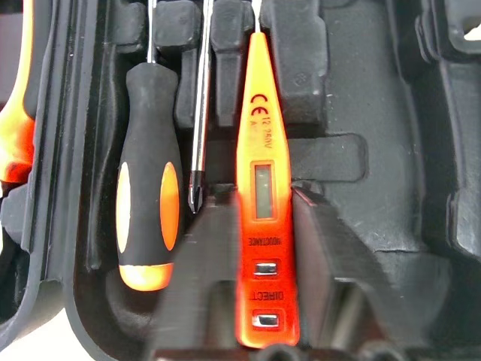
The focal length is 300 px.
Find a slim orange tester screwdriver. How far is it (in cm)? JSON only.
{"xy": [259, 134], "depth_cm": 9.6}
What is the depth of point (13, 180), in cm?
11.2
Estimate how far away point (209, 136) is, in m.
0.117
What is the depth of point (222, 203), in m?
0.083
